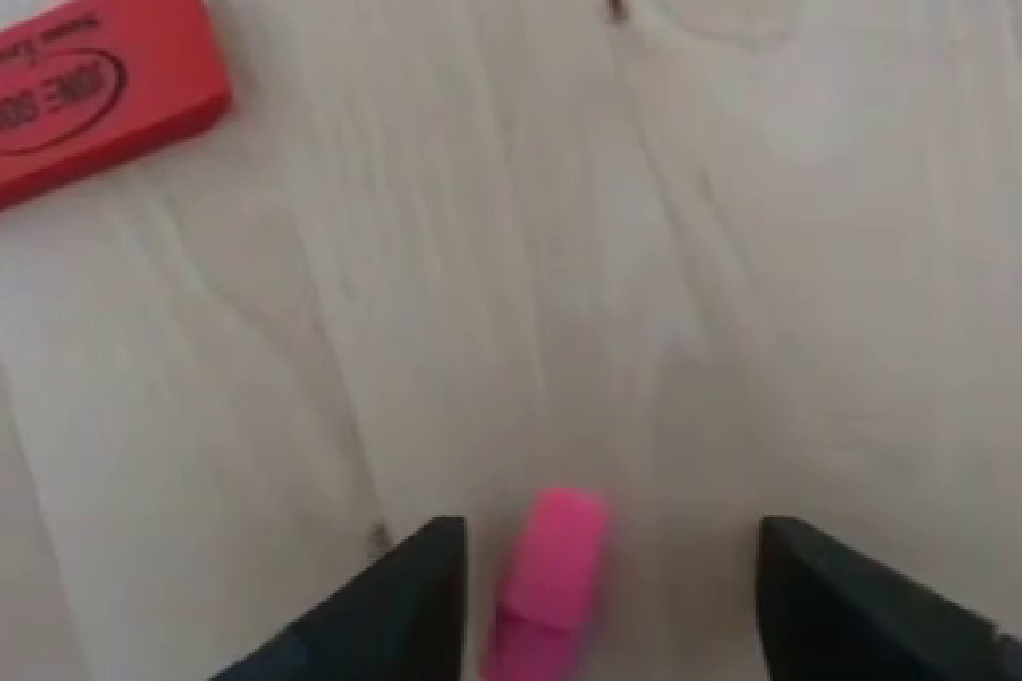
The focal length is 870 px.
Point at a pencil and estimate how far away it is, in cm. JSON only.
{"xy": [519, 660], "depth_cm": 10.5}
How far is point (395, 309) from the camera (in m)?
0.11
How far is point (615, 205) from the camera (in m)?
0.11
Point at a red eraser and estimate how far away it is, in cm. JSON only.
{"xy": [63, 127], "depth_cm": 11.2}
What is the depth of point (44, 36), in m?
0.11
